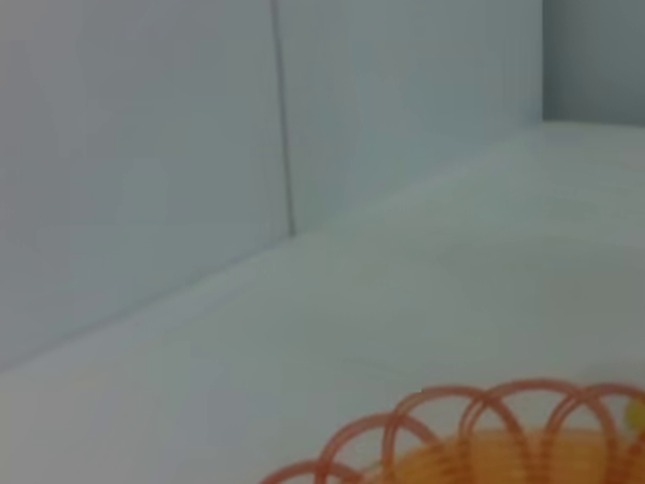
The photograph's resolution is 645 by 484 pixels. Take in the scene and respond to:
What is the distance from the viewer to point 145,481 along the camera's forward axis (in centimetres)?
42.1

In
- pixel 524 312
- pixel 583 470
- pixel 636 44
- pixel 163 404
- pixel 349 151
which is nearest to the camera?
pixel 583 470

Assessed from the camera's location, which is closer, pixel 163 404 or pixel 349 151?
pixel 163 404

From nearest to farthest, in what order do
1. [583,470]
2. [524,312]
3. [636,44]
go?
[583,470] → [524,312] → [636,44]

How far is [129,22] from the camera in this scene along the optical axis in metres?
0.556

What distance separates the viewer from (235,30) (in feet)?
2.046

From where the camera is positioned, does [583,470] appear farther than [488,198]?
No

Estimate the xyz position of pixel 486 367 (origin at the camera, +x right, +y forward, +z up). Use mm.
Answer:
(73, 500, -56)

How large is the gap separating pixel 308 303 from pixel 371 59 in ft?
0.728

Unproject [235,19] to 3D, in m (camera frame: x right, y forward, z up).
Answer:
(-0.049, 0.622, 0.124)

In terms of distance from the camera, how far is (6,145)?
1.653ft

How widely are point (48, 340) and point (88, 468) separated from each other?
125mm

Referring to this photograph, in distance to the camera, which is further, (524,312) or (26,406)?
(524,312)

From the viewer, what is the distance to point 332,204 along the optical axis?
0.731 m

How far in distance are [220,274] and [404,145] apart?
214 mm

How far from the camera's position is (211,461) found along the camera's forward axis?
433 millimetres

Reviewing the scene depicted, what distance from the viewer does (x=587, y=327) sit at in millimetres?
537

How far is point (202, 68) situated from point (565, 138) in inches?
15.60

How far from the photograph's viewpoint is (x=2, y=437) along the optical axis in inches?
18.21

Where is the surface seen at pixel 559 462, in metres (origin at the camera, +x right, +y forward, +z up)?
(0.076, 0.361, -0.071)

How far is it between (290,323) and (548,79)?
51.0cm

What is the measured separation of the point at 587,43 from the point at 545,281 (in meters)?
0.419

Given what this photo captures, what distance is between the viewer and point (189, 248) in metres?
0.620
